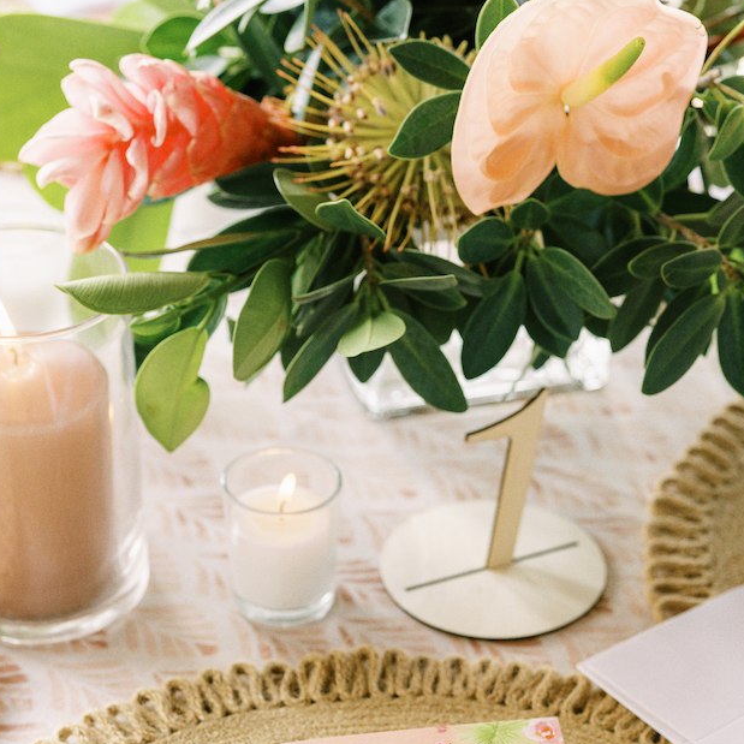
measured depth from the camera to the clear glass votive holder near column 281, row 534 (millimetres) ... 817
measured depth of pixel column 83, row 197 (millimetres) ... 713
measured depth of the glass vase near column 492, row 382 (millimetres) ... 972
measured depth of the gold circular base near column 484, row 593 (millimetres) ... 863
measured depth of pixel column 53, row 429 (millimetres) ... 768
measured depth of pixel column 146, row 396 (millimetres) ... 782
